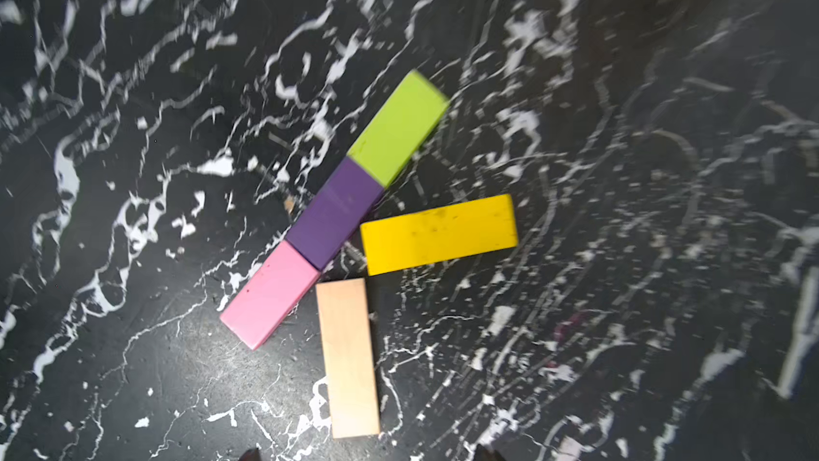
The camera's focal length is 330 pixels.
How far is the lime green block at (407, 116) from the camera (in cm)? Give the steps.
Real span ≈ 6.0 cm
Edges: (366, 171), (432, 85)
Span in the image = √((432 - 366)² + (171 - 85)²) = 108 px
Distance = focal length × real span / span in the image = 330 × 6.0 / 108 = 18.3 cm
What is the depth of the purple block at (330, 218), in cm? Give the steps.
Real span ≈ 6.0 cm
Edges: (302, 256), (366, 172)
Span in the image = √((366 - 302)² + (256 - 172)²) = 106 px
Distance = focal length × real span / span in the image = 330 × 6.0 / 106 = 18.7 cm
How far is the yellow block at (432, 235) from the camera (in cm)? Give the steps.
Real span ≈ 9.0 cm
Edges: (364, 249), (514, 219)
Span in the image = √((514 - 364)² + (249 - 219)²) = 153 px
Distance = focal length × real span / span in the image = 330 × 9.0 / 153 = 19.4 cm
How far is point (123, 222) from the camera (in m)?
0.207
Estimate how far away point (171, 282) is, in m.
0.208
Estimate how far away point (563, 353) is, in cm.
20.9
